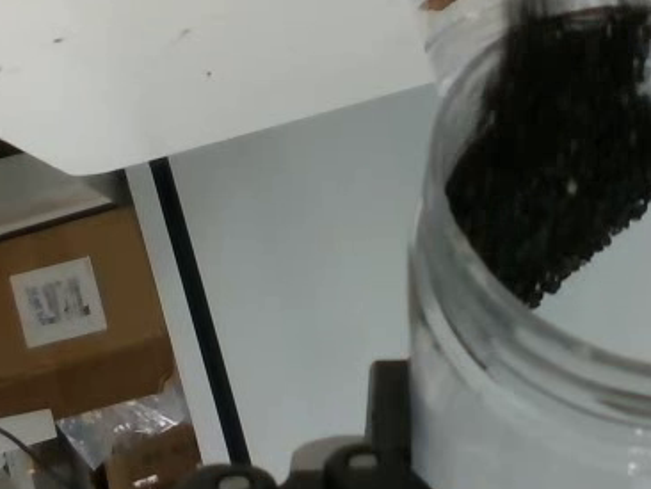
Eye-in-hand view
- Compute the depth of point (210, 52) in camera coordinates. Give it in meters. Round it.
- Depth: 0.66 m.
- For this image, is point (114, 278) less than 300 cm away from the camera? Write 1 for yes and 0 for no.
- 1
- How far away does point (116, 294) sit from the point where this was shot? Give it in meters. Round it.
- That's 1.35 m.
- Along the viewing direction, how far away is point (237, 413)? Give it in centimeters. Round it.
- The camera is 107 cm from point (237, 413).
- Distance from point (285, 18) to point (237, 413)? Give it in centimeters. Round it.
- Approximately 53 cm.
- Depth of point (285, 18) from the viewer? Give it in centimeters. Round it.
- Roughly 64 cm from the viewpoint.
